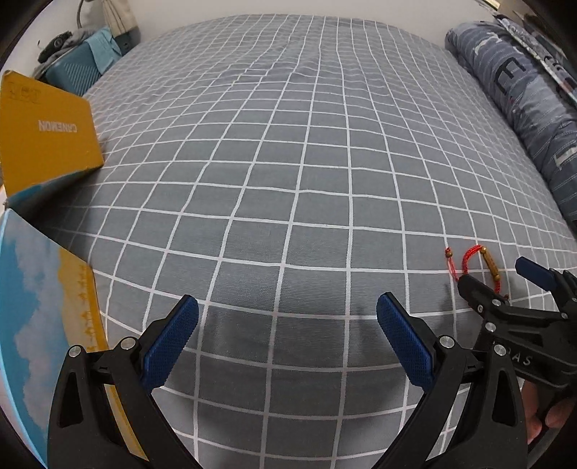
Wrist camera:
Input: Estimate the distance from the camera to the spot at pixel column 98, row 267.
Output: 6.2in or so.
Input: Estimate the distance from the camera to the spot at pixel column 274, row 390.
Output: 4.8in or so.
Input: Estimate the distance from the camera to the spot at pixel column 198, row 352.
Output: 5.2in or so.
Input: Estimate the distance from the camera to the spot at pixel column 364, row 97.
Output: 12.1in or so.
